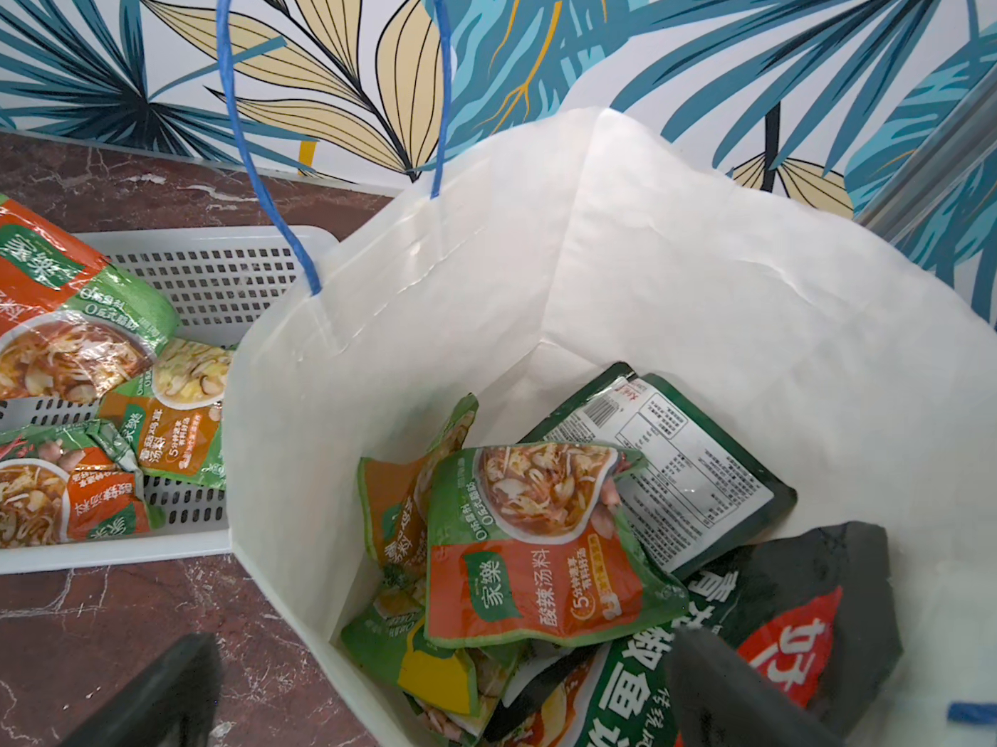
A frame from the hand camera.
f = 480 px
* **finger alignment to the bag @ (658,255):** Right by 127 mm, up by 22 mm
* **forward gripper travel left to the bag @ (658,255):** 227 mm
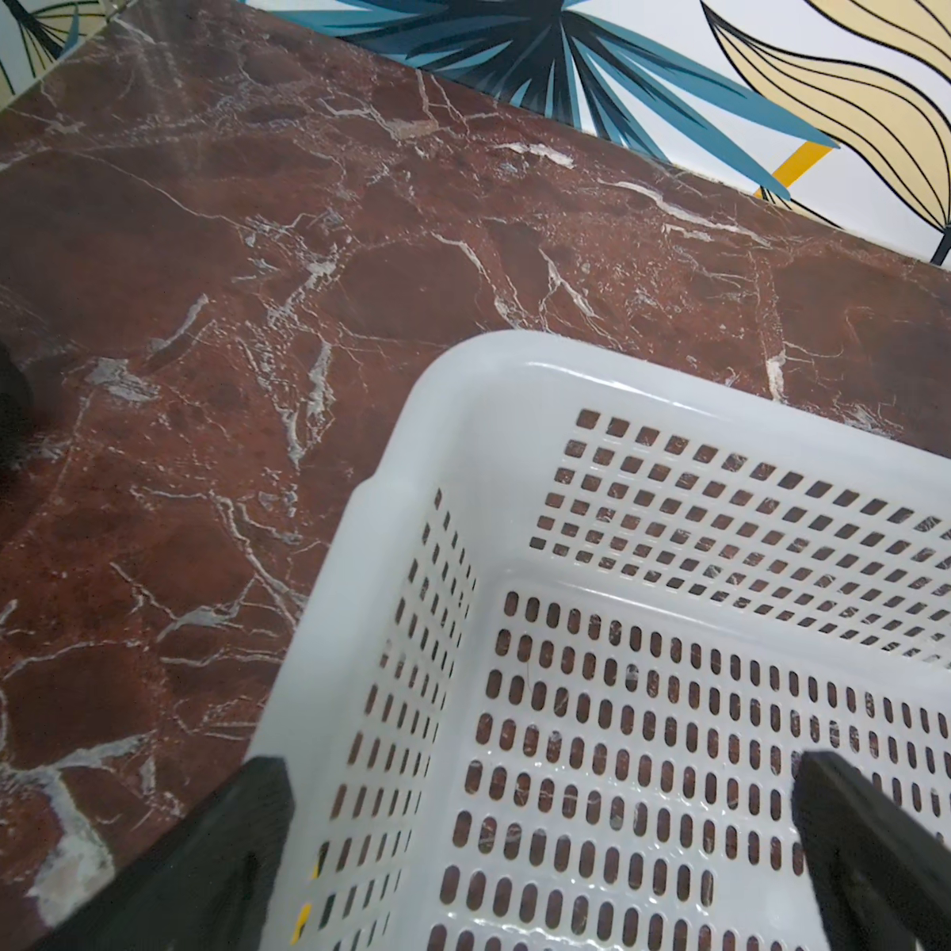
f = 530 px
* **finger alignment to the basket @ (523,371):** Left by 5 mm, up by 41 mm
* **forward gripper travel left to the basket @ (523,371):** 94 mm
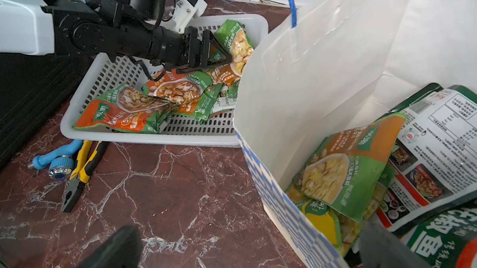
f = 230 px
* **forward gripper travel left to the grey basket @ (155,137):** 233 mm
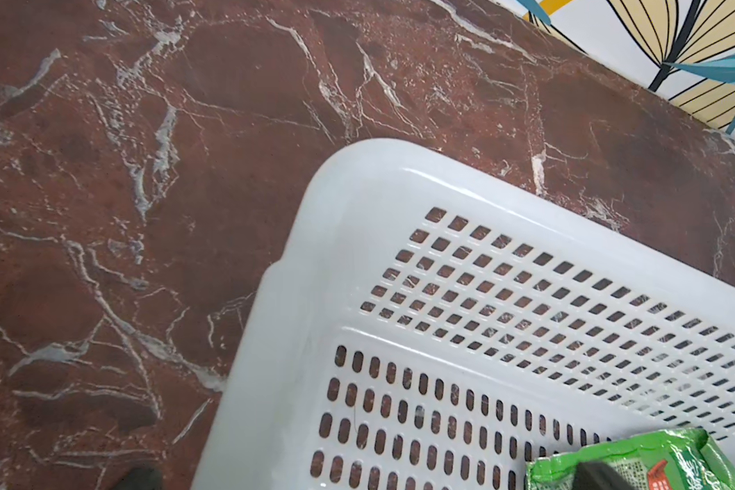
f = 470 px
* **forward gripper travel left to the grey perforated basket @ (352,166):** 92 mm
